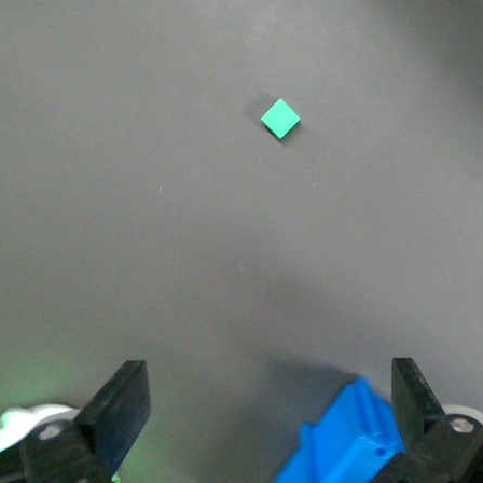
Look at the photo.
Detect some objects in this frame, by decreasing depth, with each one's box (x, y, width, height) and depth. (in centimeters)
1. green cube: [261, 99, 40, 40], 54.6 cm
2. blue plastic block: [275, 377, 129, 106], 52.9 cm

